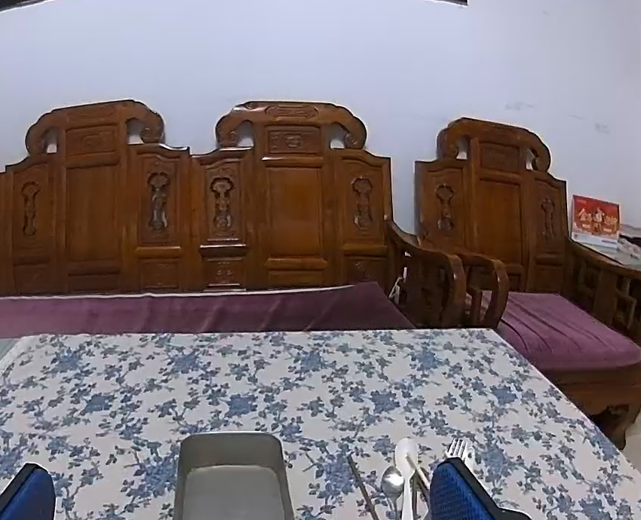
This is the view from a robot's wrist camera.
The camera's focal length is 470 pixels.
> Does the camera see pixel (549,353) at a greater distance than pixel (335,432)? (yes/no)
yes
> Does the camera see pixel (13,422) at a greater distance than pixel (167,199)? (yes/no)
no
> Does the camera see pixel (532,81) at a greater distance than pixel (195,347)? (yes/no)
yes
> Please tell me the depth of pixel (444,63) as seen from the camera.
64.8 inches
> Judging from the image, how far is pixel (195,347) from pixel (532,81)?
66.9 inches
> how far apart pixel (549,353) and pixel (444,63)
44.0 inches
